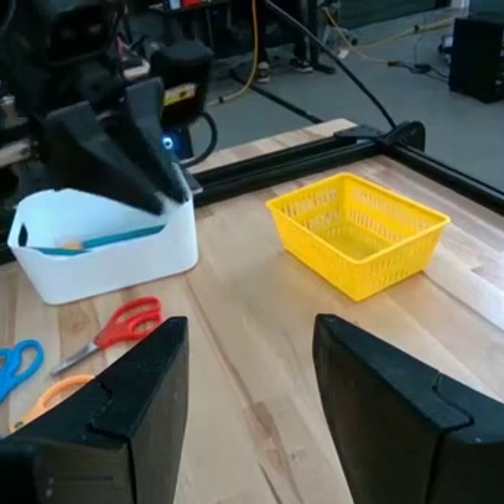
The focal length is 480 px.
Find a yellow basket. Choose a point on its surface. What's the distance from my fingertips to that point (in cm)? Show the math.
Where the fingertips would meet: at (262, 341), depth ≈ 10.9 cm
Yellow basket: at (356, 232), depth ≈ 54.0 cm
Forward = object depth - fingertip depth = 54.0 - 10.9 = 43.1 cm
Right of the fingertips ≈ 14.9 cm
Down from the fingertips ≈ -5.0 cm
Distance = √(forward² + right² + down²) = √(43.1² + 14.9² + (-5.0)²) = 45.9 cm
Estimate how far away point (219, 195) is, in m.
0.67
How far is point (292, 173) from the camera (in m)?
0.69
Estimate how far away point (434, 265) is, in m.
0.47
